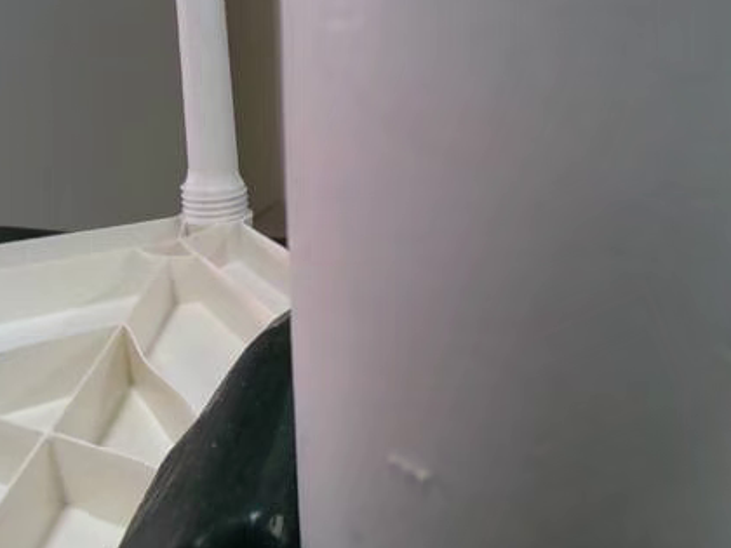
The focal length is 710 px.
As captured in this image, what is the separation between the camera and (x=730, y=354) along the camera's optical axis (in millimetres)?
53

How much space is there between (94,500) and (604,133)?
286 mm

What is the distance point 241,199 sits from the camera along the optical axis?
514 millimetres

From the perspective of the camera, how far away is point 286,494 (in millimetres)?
61

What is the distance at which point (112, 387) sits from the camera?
1.138ft

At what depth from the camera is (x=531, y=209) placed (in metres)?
0.05

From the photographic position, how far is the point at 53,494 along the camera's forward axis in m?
0.29

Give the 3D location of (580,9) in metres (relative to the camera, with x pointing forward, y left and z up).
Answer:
(0.045, -0.014, 0.018)

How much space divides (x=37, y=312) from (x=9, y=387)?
0.300ft

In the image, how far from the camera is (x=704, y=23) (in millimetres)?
44

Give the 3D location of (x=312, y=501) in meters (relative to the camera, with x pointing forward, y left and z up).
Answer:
(0.060, 0.004, -0.019)

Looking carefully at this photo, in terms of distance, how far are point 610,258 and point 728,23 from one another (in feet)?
0.06

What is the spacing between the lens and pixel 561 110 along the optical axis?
0.155ft

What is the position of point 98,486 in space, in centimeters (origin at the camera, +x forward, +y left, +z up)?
(28.6, 10.3, -8.2)

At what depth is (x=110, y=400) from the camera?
0.34 metres

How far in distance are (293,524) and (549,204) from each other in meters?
0.03

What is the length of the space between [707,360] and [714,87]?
0.02m
